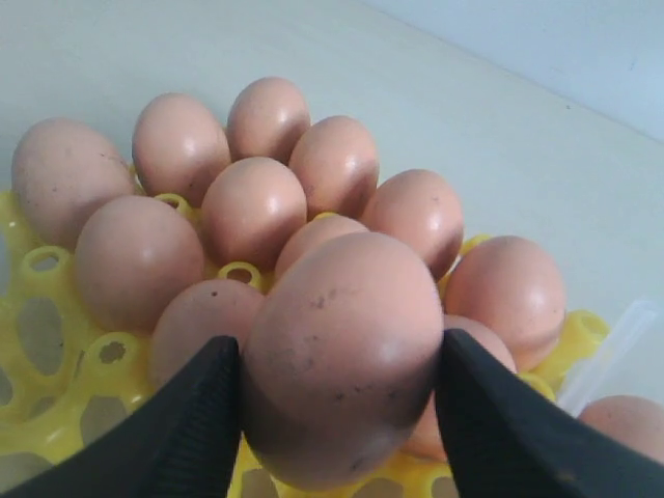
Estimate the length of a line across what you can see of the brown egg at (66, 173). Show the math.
True size ≈ 4.2 cm
Edges: (24, 214), (105, 137)
Size in pixels = √((105 - 24)² + (214 - 137)²) = 112 px
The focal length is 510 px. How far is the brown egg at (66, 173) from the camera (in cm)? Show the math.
Distance = focal length · true size / size in pixels = 510 · 4.2 / 112 = 19.1 cm
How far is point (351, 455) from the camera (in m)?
0.102
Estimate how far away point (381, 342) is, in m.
0.098
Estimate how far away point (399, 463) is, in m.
0.156
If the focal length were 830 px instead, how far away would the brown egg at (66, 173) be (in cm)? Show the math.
Distance = focal length · true size / size in pixels = 830 · 4.2 / 112 = 31.1 cm
